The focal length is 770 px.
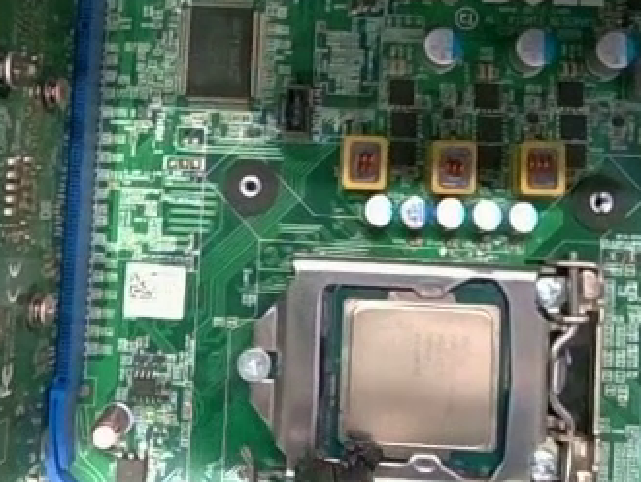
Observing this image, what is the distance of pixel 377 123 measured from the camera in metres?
0.167

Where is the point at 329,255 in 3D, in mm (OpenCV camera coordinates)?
(2, 3, 165)

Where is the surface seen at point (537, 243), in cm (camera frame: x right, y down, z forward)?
(4.6, 0.0, 16.7)

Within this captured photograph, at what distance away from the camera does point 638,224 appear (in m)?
0.167

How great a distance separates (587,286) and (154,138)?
97 mm

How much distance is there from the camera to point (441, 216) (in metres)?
0.160

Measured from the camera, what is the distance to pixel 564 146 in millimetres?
159

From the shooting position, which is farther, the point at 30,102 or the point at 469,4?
the point at 469,4

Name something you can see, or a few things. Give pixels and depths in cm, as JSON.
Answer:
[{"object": "cpu", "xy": [422, 366], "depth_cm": 16.2}, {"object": "metal-framed socket", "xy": [558, 376], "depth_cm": 16.6}]

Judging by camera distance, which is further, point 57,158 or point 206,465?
point 206,465

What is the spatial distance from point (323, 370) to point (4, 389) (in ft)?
0.209

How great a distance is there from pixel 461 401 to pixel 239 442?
0.156 ft

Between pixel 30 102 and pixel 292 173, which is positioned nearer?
pixel 30 102

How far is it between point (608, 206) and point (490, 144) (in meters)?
0.028

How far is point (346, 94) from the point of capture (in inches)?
6.54

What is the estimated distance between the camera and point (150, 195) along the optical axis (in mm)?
167

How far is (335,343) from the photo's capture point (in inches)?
6.46

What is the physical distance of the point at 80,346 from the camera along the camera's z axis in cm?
16.3
